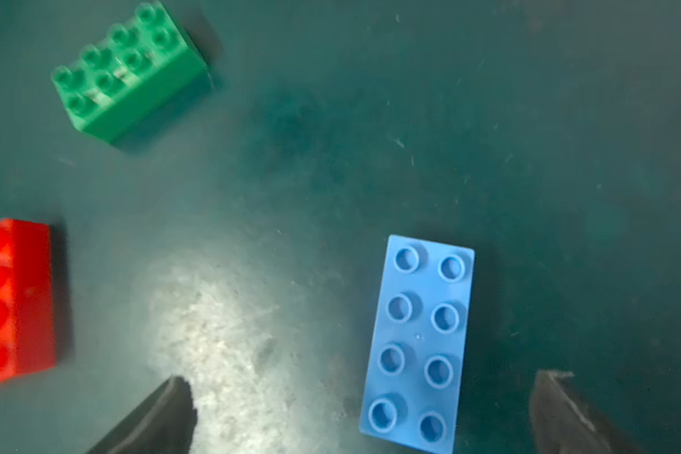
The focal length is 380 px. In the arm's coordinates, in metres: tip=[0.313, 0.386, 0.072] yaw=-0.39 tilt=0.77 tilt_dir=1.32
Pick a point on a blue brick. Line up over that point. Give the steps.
Blue brick: pixel (419, 344)
Spot straight below the gripper: (364, 376)
Gap right in the picture: about 0.020 m
Gap up in the picture: about 0.010 m
Picture right, in the arm's axes = (cos(yaw), sin(yaw)) = (cos(-0.39), sin(-0.39)) = (0.925, -0.380)
Picture up, in the arm's axes = (-sin(yaw), cos(yaw)) = (0.380, 0.925)
Move = gap right * picture right + gap up * picture up = 0.020 * (0.925, -0.380) + 0.010 * (0.380, 0.925) = (0.022, 0.002) m
Target = tip + move = (0.313, 0.386) + (0.022, 0.002) = (0.335, 0.388) m
Distance to move = sqrt(0.022^2 + 0.002^2) = 0.022 m
Lined up already (within 0.02 m)? 0.022 >= 0.02, so no
